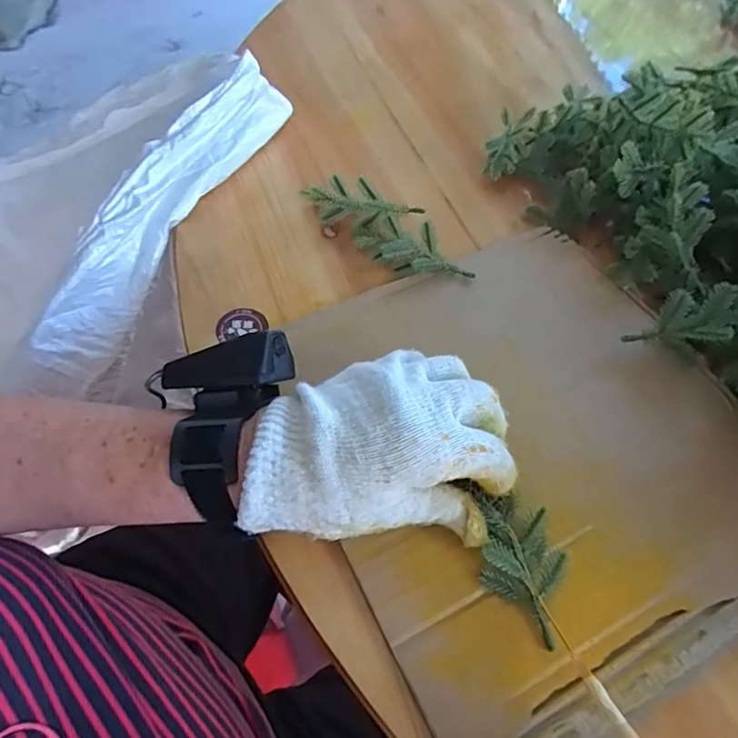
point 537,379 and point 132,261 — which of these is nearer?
point 537,379

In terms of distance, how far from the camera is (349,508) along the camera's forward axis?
0.804 ft

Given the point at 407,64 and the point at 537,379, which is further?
the point at 407,64

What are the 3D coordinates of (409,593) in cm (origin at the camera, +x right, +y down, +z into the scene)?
(2.1, 11.5, 27.1)

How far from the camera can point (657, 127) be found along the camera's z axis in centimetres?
39.0

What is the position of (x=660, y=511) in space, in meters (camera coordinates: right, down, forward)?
(0.159, 0.078, 0.291)

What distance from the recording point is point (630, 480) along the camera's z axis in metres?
0.30

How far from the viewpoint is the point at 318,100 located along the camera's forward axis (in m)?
0.49

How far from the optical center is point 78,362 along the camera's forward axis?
395 millimetres

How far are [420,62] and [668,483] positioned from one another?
444mm

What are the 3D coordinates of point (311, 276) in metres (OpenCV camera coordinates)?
(-0.043, -0.068, 0.393)

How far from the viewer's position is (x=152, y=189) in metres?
0.38

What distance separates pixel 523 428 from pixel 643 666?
0.13m

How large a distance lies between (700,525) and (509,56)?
0.48 metres

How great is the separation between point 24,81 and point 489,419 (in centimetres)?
203.7

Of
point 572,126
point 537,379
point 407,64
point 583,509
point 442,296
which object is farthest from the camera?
point 407,64

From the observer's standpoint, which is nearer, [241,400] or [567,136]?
[241,400]

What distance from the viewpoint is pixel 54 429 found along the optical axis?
0.896 feet

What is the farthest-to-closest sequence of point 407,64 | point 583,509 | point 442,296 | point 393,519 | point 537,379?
1. point 407,64
2. point 442,296
3. point 537,379
4. point 583,509
5. point 393,519

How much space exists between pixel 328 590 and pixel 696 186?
34.7cm

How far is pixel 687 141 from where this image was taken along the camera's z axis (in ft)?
1.23

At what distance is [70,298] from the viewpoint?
380mm

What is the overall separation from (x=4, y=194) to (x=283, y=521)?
502 mm
